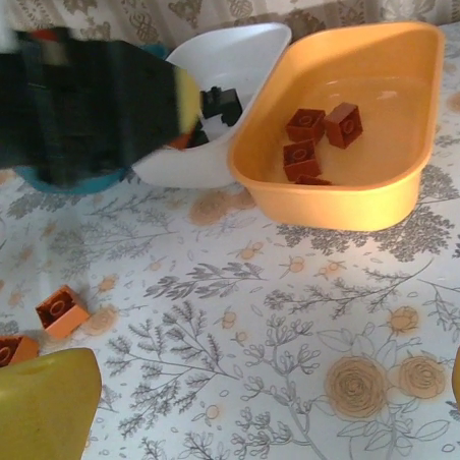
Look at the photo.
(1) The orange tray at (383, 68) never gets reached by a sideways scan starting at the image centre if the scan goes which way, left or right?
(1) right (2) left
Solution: 2
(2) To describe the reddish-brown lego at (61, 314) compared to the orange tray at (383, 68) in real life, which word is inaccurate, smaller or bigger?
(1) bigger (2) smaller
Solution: 1
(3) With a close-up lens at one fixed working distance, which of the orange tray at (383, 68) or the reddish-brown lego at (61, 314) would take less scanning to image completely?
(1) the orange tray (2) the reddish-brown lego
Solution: 2
